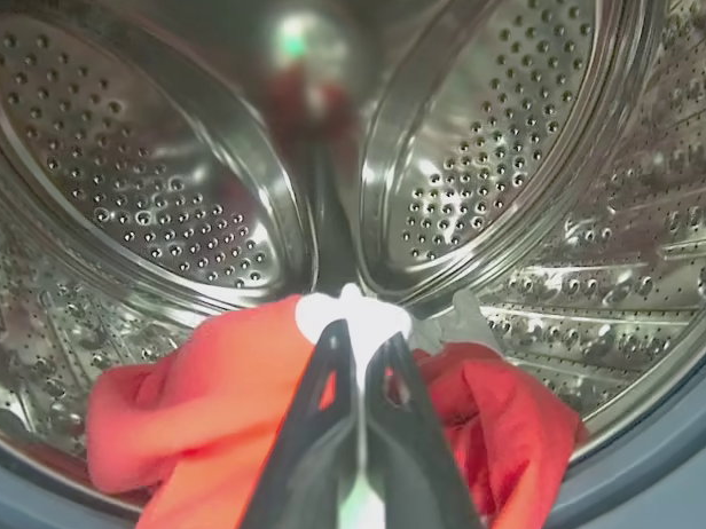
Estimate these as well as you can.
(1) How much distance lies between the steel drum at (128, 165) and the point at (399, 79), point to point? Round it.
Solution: 0.23 meters
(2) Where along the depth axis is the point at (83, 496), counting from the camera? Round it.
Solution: 0.22 meters
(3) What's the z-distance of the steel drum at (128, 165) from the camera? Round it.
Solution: 0.47 meters
